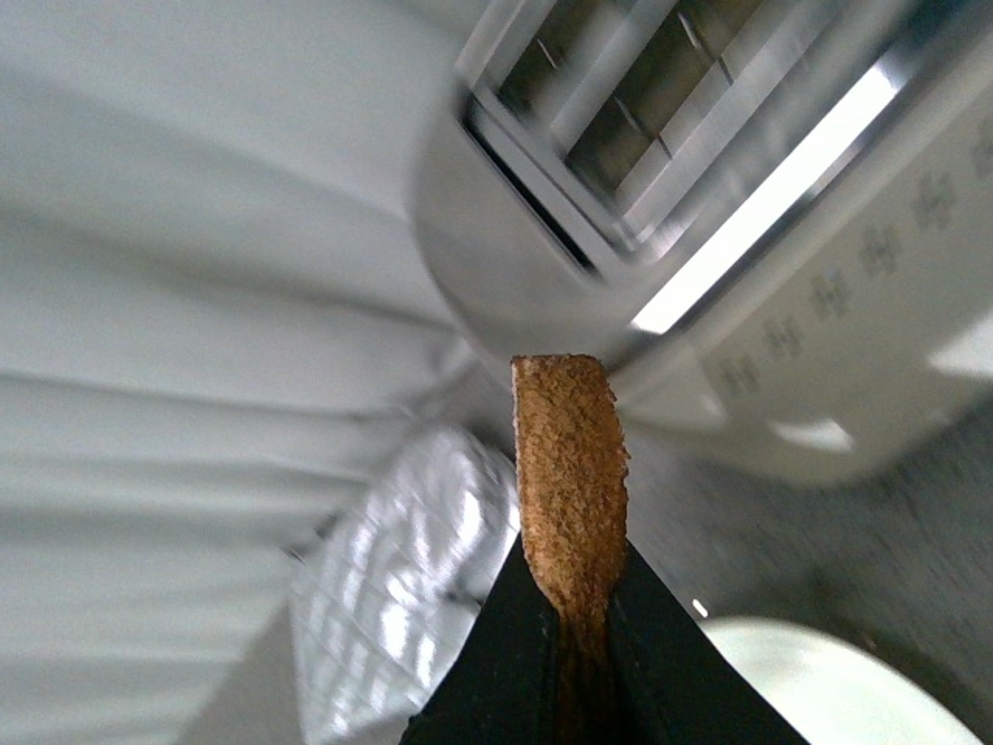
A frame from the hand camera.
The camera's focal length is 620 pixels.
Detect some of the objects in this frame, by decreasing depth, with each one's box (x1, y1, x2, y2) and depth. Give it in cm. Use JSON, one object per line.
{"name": "clear plastic bag", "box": [290, 428, 520, 745], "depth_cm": 41.4}
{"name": "white curtain", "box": [0, 0, 481, 745], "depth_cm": 36.5}
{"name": "white plate", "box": [703, 618, 982, 745], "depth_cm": 23.4}

